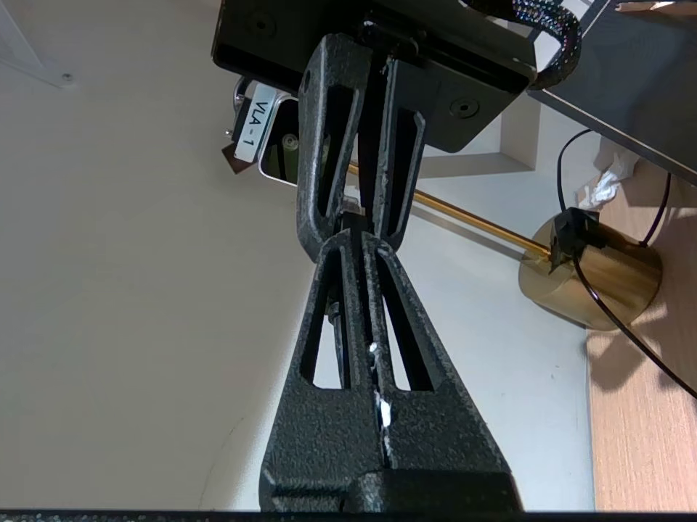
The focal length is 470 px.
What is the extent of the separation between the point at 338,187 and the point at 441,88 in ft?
0.22

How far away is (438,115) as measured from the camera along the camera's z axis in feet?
0.63

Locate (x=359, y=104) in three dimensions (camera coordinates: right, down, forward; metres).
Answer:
(0.003, -0.050, 0.154)

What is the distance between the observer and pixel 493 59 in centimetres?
17.3

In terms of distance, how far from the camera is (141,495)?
36.1 cm

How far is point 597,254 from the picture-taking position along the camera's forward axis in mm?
541

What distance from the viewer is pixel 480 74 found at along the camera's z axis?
7.03 inches

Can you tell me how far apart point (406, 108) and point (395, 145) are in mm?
18

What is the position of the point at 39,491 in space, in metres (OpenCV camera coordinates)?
(-0.232, 0.174, 0.336)

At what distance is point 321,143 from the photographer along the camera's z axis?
15.0 centimetres

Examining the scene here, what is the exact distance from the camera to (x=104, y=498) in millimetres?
350

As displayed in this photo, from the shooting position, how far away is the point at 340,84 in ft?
0.51

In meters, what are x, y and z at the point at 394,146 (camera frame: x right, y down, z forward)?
(0.015, -0.038, 0.158)

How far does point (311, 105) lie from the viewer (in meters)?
0.16
